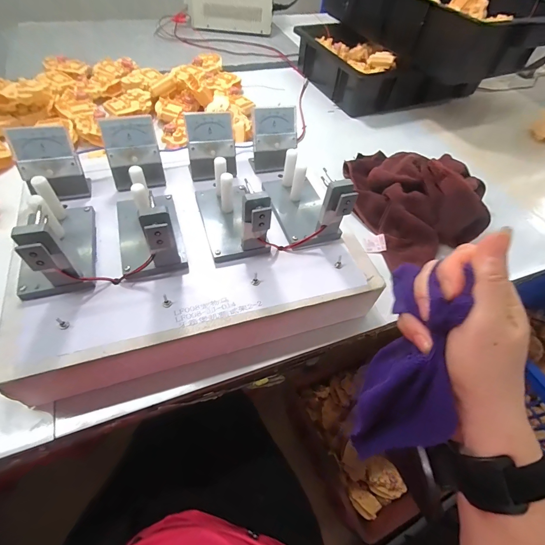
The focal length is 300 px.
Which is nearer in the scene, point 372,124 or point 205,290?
point 205,290

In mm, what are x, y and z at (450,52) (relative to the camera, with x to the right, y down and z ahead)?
(370, -457, 667)

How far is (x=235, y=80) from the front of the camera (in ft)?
2.360

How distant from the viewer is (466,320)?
0.200m

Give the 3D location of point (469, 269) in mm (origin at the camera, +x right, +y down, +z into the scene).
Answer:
(131, -1, 204)

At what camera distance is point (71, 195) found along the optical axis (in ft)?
1.215

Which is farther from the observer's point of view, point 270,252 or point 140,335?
point 270,252

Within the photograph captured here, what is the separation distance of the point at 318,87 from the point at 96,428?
857 millimetres

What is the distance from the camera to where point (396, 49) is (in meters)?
0.709

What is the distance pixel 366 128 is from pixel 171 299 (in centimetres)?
63.7

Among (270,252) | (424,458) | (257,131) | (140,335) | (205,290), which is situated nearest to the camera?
(424,458)

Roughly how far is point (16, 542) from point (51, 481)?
6.55 inches

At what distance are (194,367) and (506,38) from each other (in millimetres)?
828

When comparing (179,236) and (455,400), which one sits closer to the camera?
(455,400)

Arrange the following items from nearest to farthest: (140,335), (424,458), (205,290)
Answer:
(424,458) < (140,335) < (205,290)

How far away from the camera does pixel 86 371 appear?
276mm

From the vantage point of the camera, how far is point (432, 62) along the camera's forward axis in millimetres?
692

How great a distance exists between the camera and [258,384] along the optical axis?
0.351 m

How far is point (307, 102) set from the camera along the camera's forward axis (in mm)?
755

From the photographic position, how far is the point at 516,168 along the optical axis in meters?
0.724

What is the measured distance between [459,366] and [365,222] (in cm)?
33.6

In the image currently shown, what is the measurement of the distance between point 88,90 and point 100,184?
1.186ft

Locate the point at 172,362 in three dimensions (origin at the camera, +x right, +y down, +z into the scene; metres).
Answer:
(-0.110, 0.100, 0.322)
